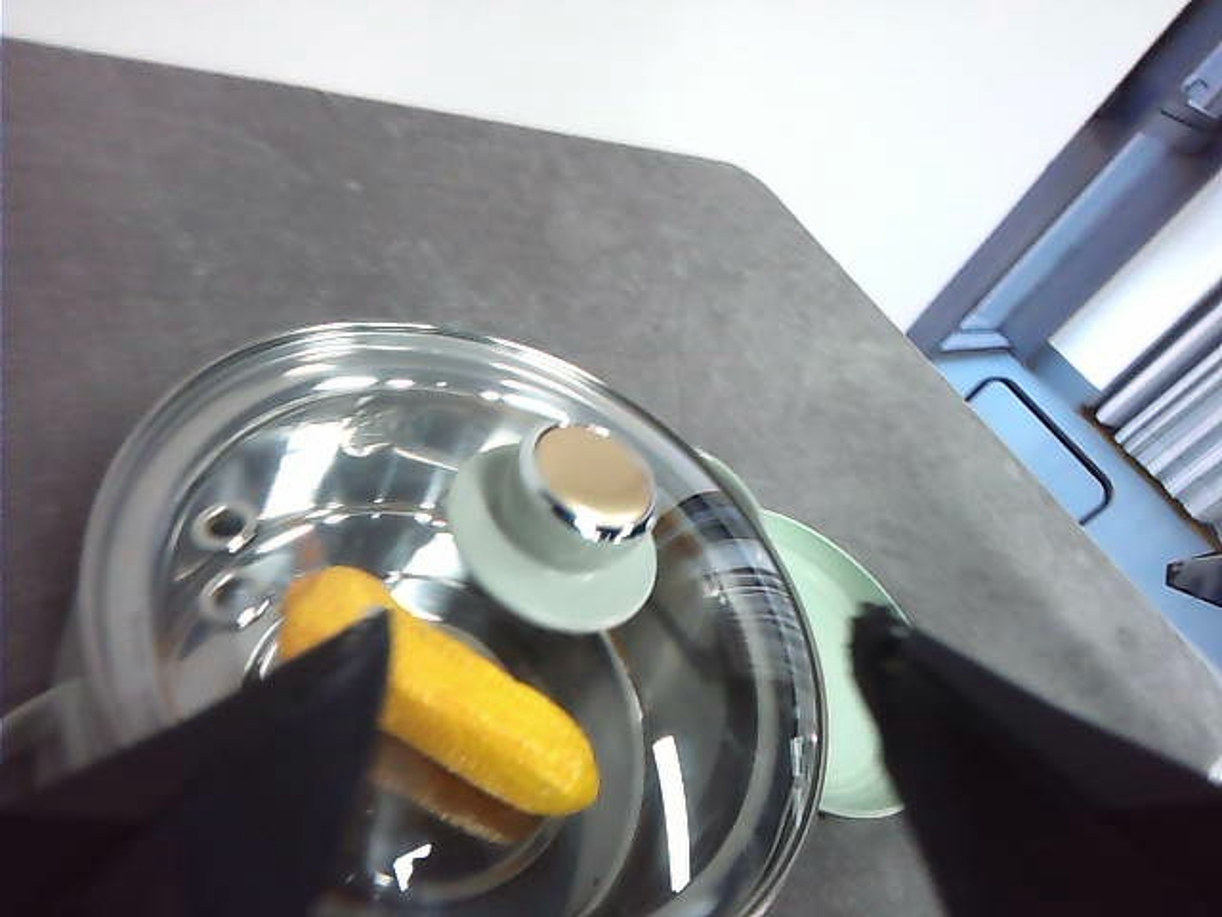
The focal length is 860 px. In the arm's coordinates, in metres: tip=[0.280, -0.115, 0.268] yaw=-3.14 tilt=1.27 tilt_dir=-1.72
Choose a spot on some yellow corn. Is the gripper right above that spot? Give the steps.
Yellow corn: at (449, 696)
Where the gripper would land: below the image
Gap right in the image ≈ 0.008 m
Gap up in the image ≈ 0.093 m
Image right, in the arm's axes = (cos(yaw), sin(yaw)) = (cos(-3.14), sin(-3.14)) = (-1.000, -0.002)
Image up, in the arm's axes = (-sin(yaw), cos(yaw)) = (0.002, -1.000)
Move = gap right * image right + gap up * image up = 0.008 * (-1.000, -0.002) + 0.093 * (0.002, -1.000) = (-0.008, -0.093) m
Goal = tip + move = (0.280, -0.115) + (-0.008, -0.093) = (0.272, -0.208) m
Distance to move = sqrt((-0.008)^2 + (-0.093)^2) = 0.093 m
Lined up (within 0.02 m)? 0.093 >= 0.02, so no
